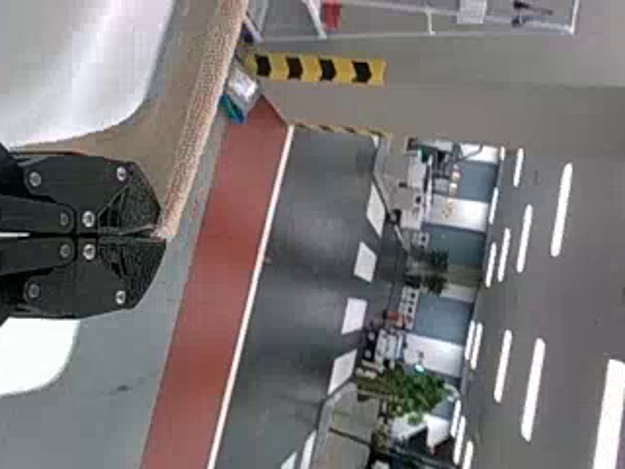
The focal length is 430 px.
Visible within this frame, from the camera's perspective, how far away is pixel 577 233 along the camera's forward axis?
5.057 metres

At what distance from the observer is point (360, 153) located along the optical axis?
5.537m

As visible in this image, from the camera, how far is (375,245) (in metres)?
7.967

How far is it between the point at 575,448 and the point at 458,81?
372.2 centimetres

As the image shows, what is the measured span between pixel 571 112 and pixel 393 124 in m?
0.952

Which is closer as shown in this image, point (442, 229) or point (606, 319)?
point (606, 319)

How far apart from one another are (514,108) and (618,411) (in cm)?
256.6

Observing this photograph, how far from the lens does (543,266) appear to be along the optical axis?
6.253 meters

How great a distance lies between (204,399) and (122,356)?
0.954 meters

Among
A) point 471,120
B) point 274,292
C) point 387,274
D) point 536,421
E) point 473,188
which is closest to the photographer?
point 471,120

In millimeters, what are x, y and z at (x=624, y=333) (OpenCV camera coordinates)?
(2473, 784, 3386)

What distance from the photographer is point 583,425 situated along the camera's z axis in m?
3.829

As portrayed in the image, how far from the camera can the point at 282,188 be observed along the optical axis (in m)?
3.253

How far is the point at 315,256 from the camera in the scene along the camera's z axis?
14.460 ft

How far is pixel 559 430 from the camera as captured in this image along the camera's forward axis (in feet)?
14.328

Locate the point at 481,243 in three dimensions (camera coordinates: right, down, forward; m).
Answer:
(5.252, 0.273, 13.276)

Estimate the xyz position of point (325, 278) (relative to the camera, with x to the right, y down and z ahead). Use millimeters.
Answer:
(145, 512, 4964)

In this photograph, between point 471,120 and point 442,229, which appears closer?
point 471,120

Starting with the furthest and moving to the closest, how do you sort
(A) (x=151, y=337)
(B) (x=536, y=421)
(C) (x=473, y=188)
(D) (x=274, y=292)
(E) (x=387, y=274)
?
(C) (x=473, y=188) → (E) (x=387, y=274) → (B) (x=536, y=421) → (D) (x=274, y=292) → (A) (x=151, y=337)

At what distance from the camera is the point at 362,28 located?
2.189 meters

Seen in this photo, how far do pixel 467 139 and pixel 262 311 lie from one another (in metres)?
1.916

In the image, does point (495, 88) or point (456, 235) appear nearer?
point (495, 88)

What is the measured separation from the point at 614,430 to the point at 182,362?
3192mm
